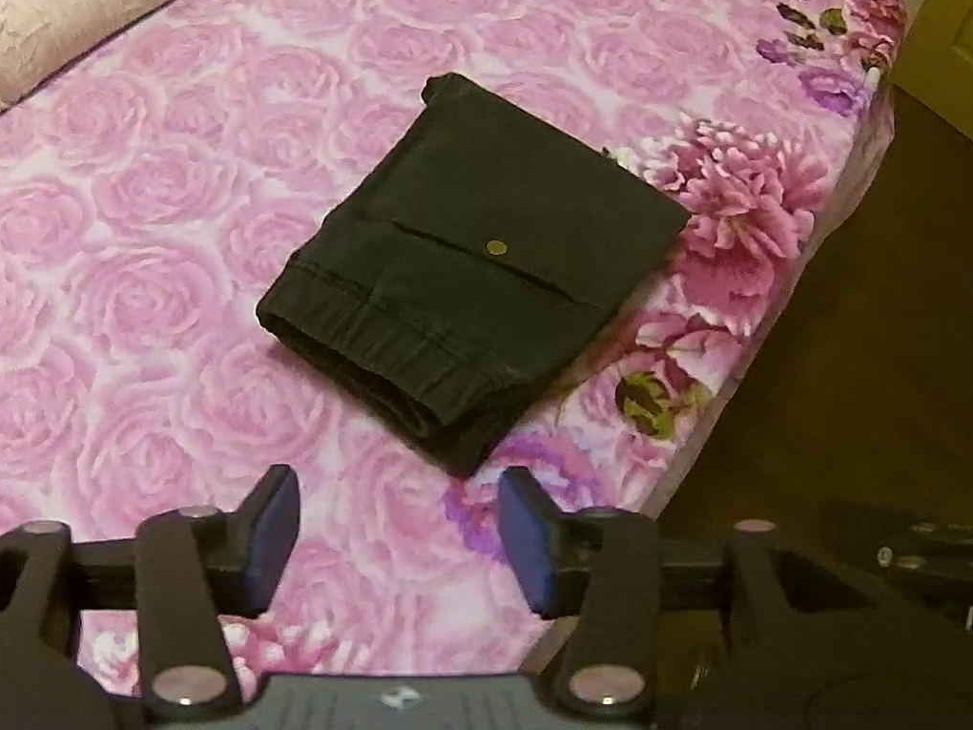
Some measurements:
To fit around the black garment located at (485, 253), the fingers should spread 20 cm.
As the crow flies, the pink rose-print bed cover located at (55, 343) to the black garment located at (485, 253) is 35 cm.
